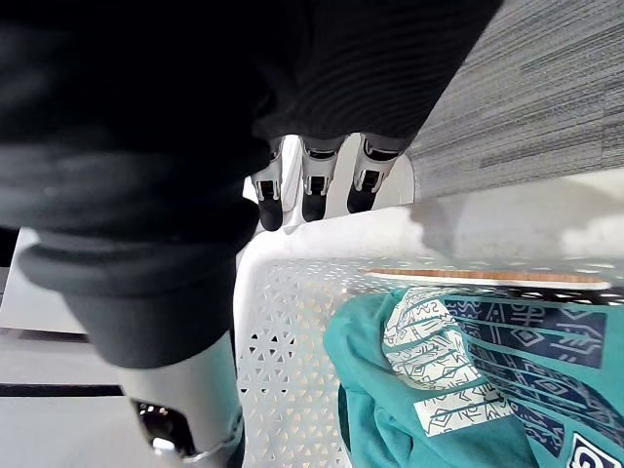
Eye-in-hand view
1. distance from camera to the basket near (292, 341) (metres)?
0.233
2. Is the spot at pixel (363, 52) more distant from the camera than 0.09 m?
nope
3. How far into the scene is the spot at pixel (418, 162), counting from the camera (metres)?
0.780
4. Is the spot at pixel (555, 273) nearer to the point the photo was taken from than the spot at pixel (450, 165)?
yep
